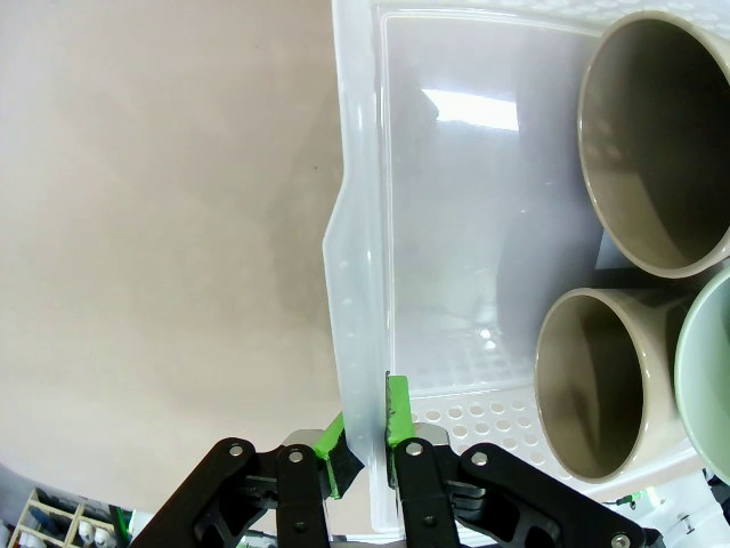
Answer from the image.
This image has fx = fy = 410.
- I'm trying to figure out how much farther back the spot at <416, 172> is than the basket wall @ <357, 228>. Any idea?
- 8.2cm
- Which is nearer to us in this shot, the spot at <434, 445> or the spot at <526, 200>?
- the spot at <434, 445>
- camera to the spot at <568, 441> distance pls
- 18.1cm
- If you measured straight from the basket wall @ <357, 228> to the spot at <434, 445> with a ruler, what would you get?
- 6.2cm
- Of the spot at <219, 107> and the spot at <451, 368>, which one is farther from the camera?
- the spot at <451, 368>
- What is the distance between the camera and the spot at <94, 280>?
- 18.2cm
